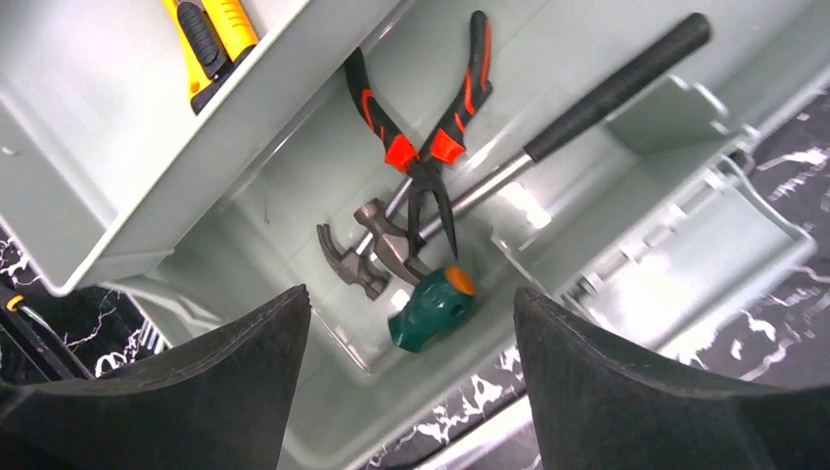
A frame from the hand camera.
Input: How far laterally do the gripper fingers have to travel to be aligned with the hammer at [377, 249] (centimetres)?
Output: 1.7 cm left
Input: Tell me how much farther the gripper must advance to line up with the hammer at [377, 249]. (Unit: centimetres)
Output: 9.8 cm
